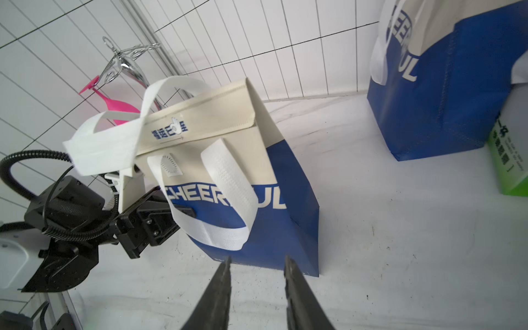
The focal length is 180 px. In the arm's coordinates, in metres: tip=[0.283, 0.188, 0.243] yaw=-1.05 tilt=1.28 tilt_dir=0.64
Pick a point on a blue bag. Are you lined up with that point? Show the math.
Blue bag: at (453, 46)
Going straight down, the gripper lands at: (323, 329)
Error right in the picture: about 0.216 m
Error up in the picture: about 0.197 m
Picture right, in the arm's axes = (cos(yaw), sin(yaw)) = (cos(-1.05), sin(-1.05)) = (0.498, -0.867)
Picture up, in the arm's axes = (-sin(yaw), cos(yaw)) = (0.867, 0.498)
Move = error right * picture right + error up * picture up = 0.216 * (0.498, -0.867) + 0.197 * (0.867, 0.498) = (0.278, -0.089) m
Goal = tip + move = (0.283, 0.188) + (0.278, -0.089) = (0.561, 0.099) m
Length of the move = sqrt(0.278^2 + (-0.089)^2) = 0.292 m
Lined up (within 0.02 m)? 0.292 >= 0.02, so no
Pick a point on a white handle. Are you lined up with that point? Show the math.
White handle: at (228, 238)
Going straight down, the gripper lands at: (323, 329)
Error right in the picture: about -0.060 m
Error up in the picture: about 0.055 m
Picture right, in the arm's axes = (cos(yaw), sin(yaw)) = (cos(-1.05), sin(-1.05)) = (0.498, -0.867)
Picture up, in the arm's axes = (-sin(yaw), cos(yaw)) = (0.867, 0.498)
Move = error right * picture right + error up * picture up = -0.060 * (0.498, -0.867) + 0.055 * (0.867, 0.498) = (0.018, 0.079) m
Goal = tip + move = (0.283, 0.188) + (0.018, 0.079) = (0.301, 0.267) m
Length of the move = sqrt(0.018^2 + 0.079^2) = 0.081 m
Lined up (within 0.02 m)? 0.081 >= 0.02, so no
